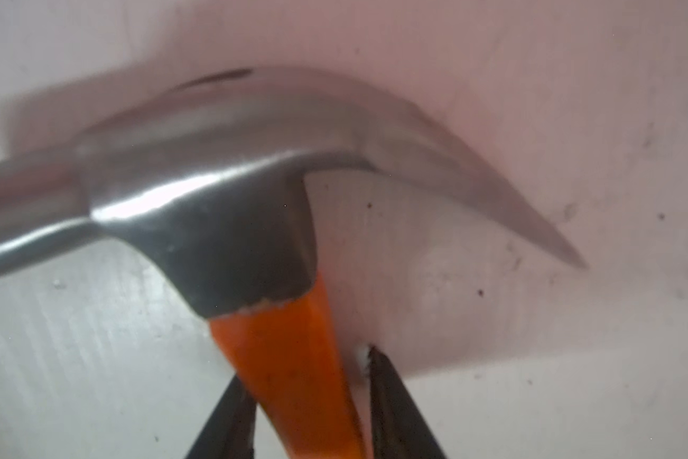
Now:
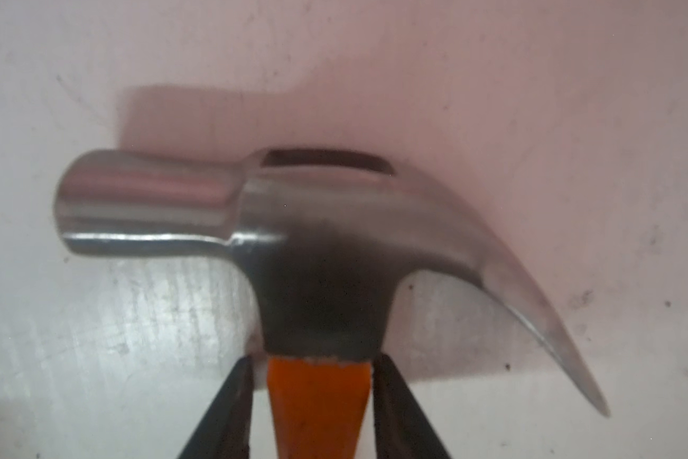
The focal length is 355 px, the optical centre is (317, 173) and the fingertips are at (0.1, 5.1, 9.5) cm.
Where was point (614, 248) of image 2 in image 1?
[602, 152]
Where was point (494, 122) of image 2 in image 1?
[458, 4]
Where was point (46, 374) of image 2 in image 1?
out of view
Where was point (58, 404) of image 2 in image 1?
[1, 345]
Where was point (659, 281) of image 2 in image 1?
[654, 188]
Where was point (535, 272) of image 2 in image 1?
[514, 182]
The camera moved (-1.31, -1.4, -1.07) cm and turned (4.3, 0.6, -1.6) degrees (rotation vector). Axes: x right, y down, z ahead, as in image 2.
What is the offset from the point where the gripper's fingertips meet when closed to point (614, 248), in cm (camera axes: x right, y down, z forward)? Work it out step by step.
Match in image 1: (602, 152)
Lens distortion: small, but non-square pixels can throw off triangulation
Depth ≈ 8.8 cm
Right of the camera ≈ 7.4 cm
Down from the camera ≈ 1.7 cm
Offset = (right, down, depth) - fingertips = (7.4, 1.7, 8.8) - (0.1, 5.1, 9.5) = (7.3, -3.4, -0.7) cm
Would the fingertips close on that exact spot? no
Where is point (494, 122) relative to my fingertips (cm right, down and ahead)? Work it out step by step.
Match in image 1: (458, 4)
Lens distortion: small
Without the rotation = (458, 4) rotated by (-4.3, -0.6, 1.6) degrees = (454, 40)
Shift in y = 40 - 122 = -82 px
Pixels from centre = 40 - 173 = -133 px
Depth = (focal length * move down - pixels from centre * move ahead) / shift = (355 * (-1.4) - (-133) * (-1.07)) / (-82) = (-497 - 142.31) / (-82) = -639.31 / (-82) = 7.8 cm
Right of the camera = (x - centre x) * depth / focal length = (494 - 317) * 7.8 / 355 = 3.9 cm
Down from the camera = (y - centre y) * depth / focal length = (122 - 173) * 7.8 / 355 = -1.1 cm
Offset = (right, down, depth) - fingertips = (3.9, -1.1, 7.8) - (0.1, 5.1, 9.5) = (3.8, -6.2, -1.7) cm
Would the fingertips close on that exact spot? no
